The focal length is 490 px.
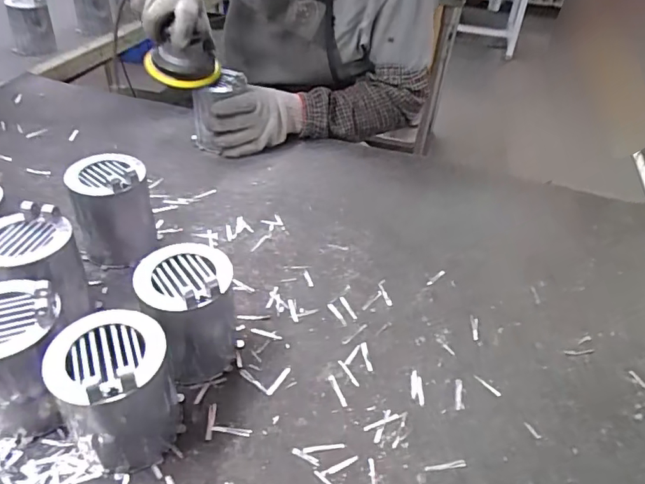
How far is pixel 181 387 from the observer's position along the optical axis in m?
0.491

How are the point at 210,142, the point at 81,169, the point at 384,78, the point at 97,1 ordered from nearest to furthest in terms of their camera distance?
1. the point at 81,169
2. the point at 210,142
3. the point at 384,78
4. the point at 97,1

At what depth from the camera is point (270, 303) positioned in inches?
23.07

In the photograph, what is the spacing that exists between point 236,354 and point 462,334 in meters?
0.257

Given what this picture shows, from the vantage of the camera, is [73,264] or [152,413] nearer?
[152,413]

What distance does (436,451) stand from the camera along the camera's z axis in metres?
0.454

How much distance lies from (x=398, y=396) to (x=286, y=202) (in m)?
0.350

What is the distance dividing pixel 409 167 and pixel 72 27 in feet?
3.698

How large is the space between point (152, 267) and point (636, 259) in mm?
638

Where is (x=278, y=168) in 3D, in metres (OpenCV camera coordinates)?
(-0.074, -0.122, 0.818)

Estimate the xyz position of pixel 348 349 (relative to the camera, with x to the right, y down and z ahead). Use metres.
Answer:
(0.029, 0.118, 0.541)

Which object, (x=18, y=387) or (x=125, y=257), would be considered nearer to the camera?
(x=18, y=387)

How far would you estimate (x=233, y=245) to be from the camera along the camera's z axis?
0.655 meters

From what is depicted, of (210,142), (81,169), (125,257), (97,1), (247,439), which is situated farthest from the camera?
(97,1)

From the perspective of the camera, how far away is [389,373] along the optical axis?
521 mm

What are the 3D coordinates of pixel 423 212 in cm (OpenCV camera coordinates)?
(15.0, -4.4, 73.0)

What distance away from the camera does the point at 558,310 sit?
60.2cm

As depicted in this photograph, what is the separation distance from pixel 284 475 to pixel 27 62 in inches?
47.84

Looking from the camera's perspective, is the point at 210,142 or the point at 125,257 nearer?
the point at 125,257

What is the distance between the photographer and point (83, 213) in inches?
22.47

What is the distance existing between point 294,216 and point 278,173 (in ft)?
0.397

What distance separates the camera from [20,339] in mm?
399

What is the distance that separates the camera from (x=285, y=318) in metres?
0.571
